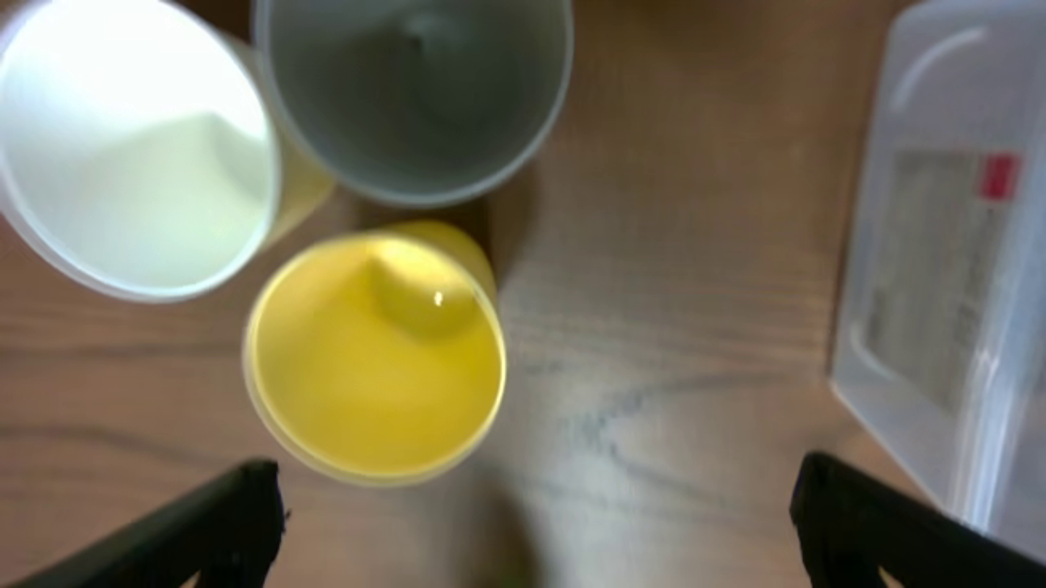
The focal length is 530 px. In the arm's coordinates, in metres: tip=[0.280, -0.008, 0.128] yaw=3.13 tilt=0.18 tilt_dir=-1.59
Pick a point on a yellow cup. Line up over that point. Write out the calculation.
Yellow cup: at (376, 342)
Where the gripper would land: (525, 285)
Gap right in the picture ≈ -0.060 m
Gap up in the picture ≈ -0.020 m
Picture right, in the arm's axes = (cos(yaw), sin(yaw)) = (cos(3.13), sin(3.13)) = (-1.000, 0.012)
Picture up, in the arm's axes = (-sin(yaw), cos(yaw)) = (-0.012, -1.000)
Move = gap right × picture right + gap up × picture up = -0.060 × (-1.000, 0.012) + (-0.020) × (-0.012, -1.000) = (0.060, 0.019) m
Goal = tip + move = (0.280, -0.008) + (0.060, 0.019) = (0.340, 0.011) m
Distance to move = √(0.060² + 0.019²) = 0.063 m
Lined up already (within 0.02 m)? 0.063 ≥ 0.02, so no
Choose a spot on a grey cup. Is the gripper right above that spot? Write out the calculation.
Grey cup: at (419, 82)
Where the gripper would land: (525, 285)
Gap right in the picture ≈ -0.042 m
Gap up in the picture ≈ 0.081 m
Picture right, in the arm's axes = (cos(yaw), sin(yaw)) = (cos(3.13), sin(3.13)) = (-1.000, 0.012)
Picture up, in the arm's axes = (-sin(yaw), cos(yaw)) = (-0.012, -1.000)
Move = gap right × picture right + gap up × picture up = -0.042 × (-1.000, 0.012) + 0.081 × (-0.012, -1.000) = (0.041, -0.082) m
Goal = tip + move = (0.280, -0.008) + (0.041, -0.082) = (0.321, -0.090) m
Distance to move = √(0.041² + (-0.082)²) = 0.092 m
Lined up (within 0.02 m)? 0.092 ≥ 0.02, so no
